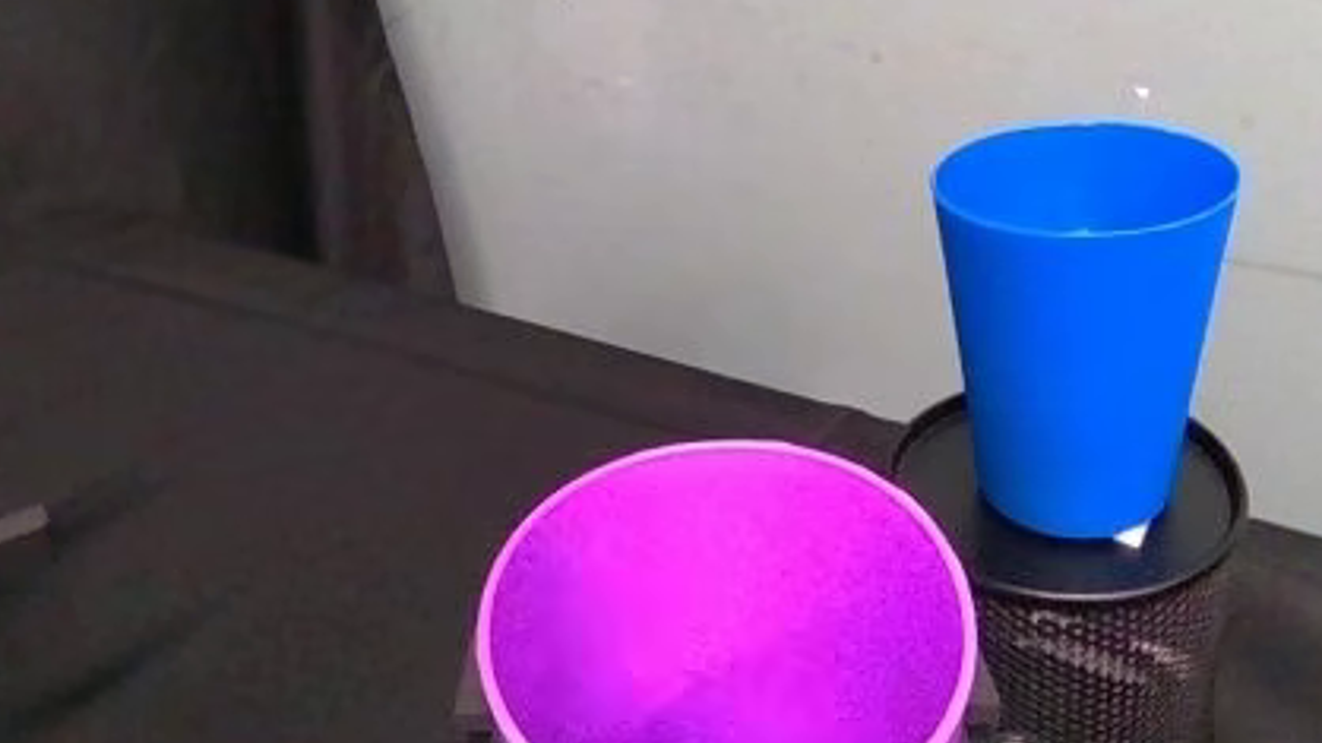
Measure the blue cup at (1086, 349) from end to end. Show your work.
Physical size ≈ 9.5 cm
Opposite edges: (1086, 124), (1086, 539)
Size in the image = 539 - 124 = 415 px
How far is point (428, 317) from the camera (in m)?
0.624
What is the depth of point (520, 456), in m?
0.508
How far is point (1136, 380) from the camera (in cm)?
25.8
